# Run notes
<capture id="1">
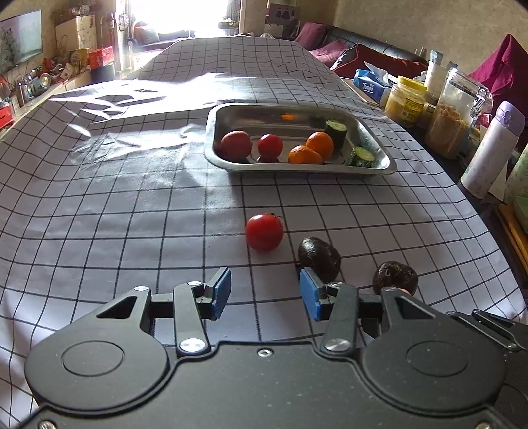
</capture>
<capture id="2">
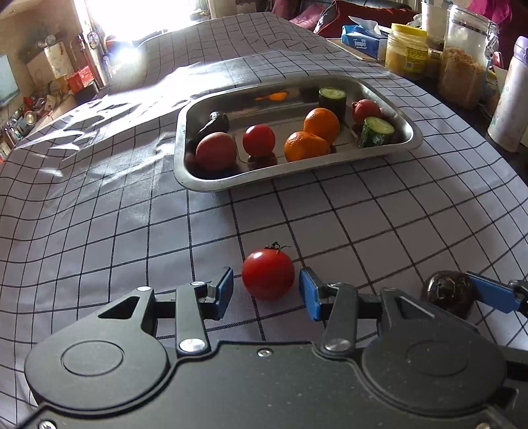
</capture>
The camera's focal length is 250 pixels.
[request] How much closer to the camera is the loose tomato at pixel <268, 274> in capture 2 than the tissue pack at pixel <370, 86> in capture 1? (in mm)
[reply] 419 mm
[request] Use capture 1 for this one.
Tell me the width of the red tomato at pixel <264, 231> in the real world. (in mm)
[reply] roughly 33 mm
